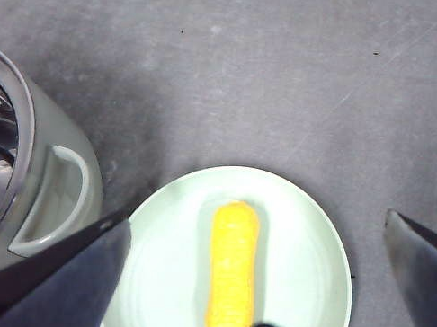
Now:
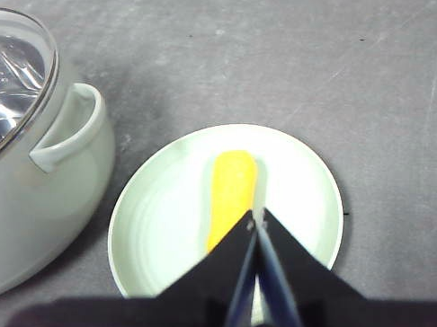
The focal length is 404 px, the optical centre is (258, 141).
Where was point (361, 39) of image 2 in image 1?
[375, 52]
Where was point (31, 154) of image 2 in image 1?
[12, 248]
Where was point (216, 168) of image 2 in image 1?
[216, 228]
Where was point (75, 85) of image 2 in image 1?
[55, 148]
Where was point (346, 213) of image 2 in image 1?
[353, 277]
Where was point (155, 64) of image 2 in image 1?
[142, 67]
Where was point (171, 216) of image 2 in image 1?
[165, 271]
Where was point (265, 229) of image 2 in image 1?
on the gripper
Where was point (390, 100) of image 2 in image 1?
[404, 136]
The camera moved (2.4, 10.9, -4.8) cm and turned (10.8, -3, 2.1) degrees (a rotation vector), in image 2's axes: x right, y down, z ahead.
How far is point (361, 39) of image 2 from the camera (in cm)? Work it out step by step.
In image 1: (375, 52)
Lens distortion: small
Without the rotation = (375, 52) rotated by (-10.8, 3, -2.1) degrees = (393, 124)
Disparity in y = 124 − 39 = 85 px
Pixels from centre = 124 − 141 = -17 px
Depth = (focal length × move down − pixels from centre × move ahead) / disparity = (404 × 10.9 − (-17) × (-4.8)) / 85 = (4403.6 − 81.6) / 85 = 4322 / 85 = 50.8 cm
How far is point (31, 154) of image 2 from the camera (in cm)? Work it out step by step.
In image 1: (12, 248)
Lens distortion: small
Without the rotation = (12, 248) rotated by (-10.8, 3, -2.1) degrees = (29, 339)
Disparity in y = 339 − 154 = 185 px
Pixels from centre = 339 − 141 = 198 px
Depth = (focal length × move down − pixels from centre × move ahead) / disparity = (404 × 10.9 − 198 × (-4.8)) / 185 = (4403.6 − (-950.4)) / 185 = 5354 / 185 = 28.9 cm
